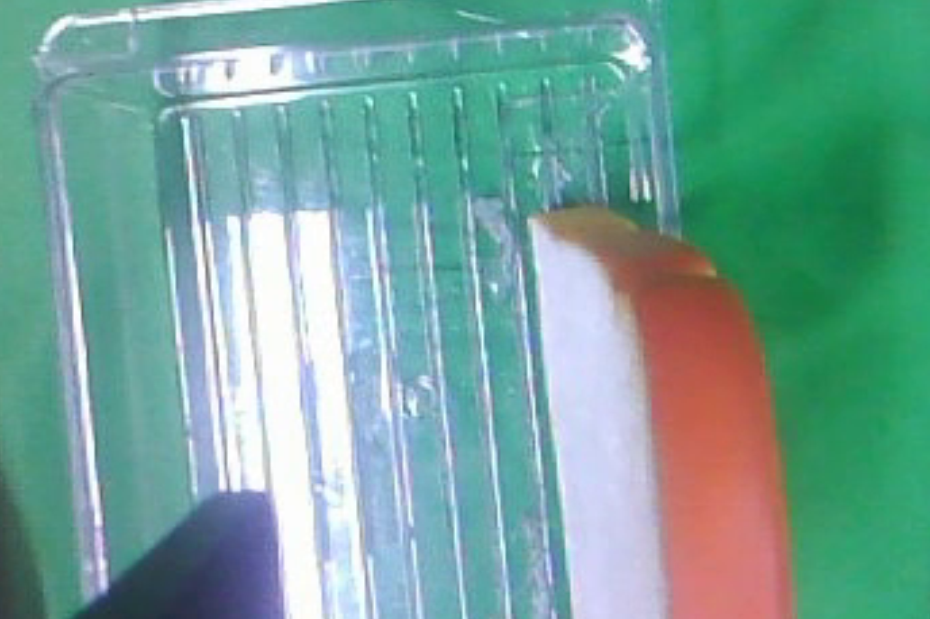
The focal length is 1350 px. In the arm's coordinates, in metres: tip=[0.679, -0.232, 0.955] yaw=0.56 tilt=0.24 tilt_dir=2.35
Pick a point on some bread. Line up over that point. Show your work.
Bread: at (655, 374)
Spot straight below the gripper: (606, 330)
Gap right in the image ≈ 0.008 m
Gap up in the image ≈ -0.004 m
Image right, in the arm's axes = (cos(yaw), sin(yaw)) = (cos(0.56), sin(0.56)) = (0.847, 0.531)
Image up, in the arm's axes = (-sin(yaw), cos(yaw)) = (-0.531, 0.847)
Move = gap right × image right + gap up × image up = 0.008 × (0.847, 0.531) + (-0.004) × (-0.531, 0.847) = (0.009, 0.001) m
New position = tip + move = (0.679, -0.232) + (0.009, 0.001) = (0.688, -0.231) m
Length of the move = √(0.009² + 0.001²) = 0.009 m
Lined up before moving (within 0.02 m)? 0.009 < 0.02, so yes
